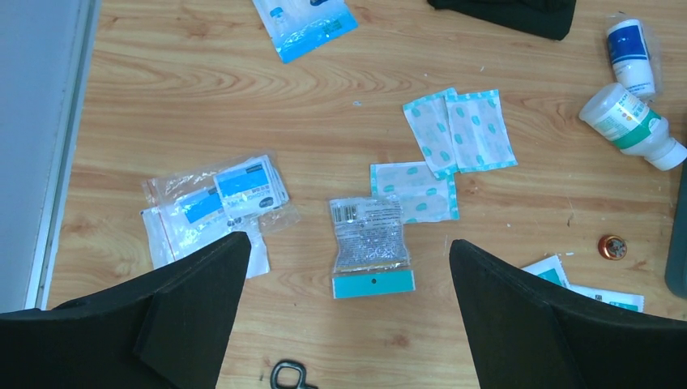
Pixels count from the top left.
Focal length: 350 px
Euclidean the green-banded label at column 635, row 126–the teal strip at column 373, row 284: 30 cm.
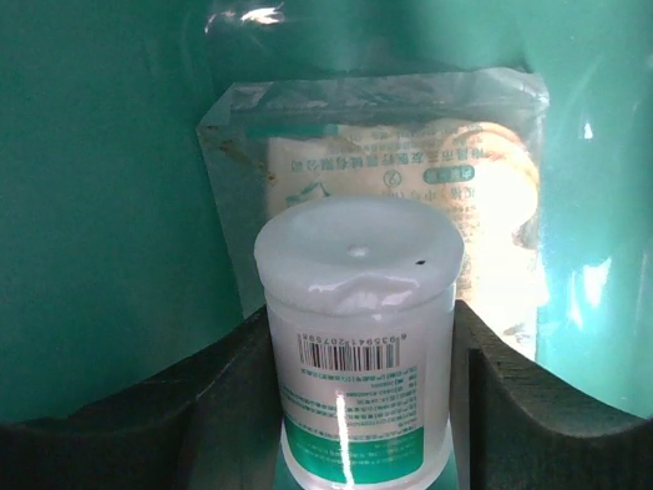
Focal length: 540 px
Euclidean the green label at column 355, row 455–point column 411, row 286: 4 cm.
